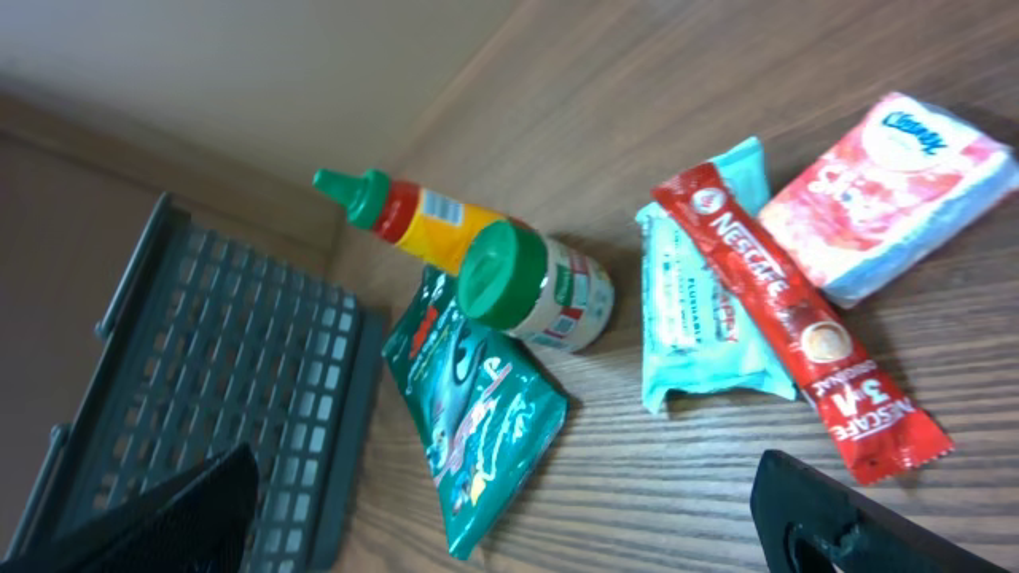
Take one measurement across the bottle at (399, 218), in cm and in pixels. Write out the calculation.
Real size ≈ 4.2 cm
Edges: (391, 242), (413, 184)
Size in pixels = sqrt((413 - 391)^2 + (242 - 184)^2) = 62 px
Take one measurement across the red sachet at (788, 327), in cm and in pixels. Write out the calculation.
Real size ≈ 15.4 cm
Edges: (664, 182), (909, 467)
Size in pixels = sqrt((909 - 664)^2 + (467 - 182)^2) = 376 px
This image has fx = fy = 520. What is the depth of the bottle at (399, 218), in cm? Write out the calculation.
Distance from the camera = focal length * real size / size in pixels = 520 * 4.2 / 62 = 35.2 cm
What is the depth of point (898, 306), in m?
0.203
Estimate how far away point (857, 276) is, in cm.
19.7
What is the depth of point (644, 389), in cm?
27.1
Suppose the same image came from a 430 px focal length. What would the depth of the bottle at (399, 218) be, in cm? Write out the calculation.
Distance from the camera = focal length * real size / size in pixels = 430 * 4.2 / 62 = 29.1 cm
